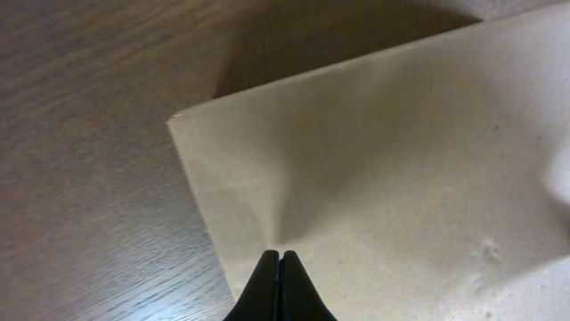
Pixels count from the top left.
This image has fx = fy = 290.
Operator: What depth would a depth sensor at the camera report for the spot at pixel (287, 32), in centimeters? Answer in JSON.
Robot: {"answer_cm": 18.4}
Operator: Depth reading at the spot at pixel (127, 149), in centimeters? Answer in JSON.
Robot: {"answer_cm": 19.3}
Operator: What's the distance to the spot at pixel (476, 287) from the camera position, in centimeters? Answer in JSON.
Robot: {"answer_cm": 12.0}
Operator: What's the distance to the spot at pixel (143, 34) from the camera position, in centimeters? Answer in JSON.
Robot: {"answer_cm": 17.7}
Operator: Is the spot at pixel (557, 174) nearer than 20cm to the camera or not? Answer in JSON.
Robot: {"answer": true}
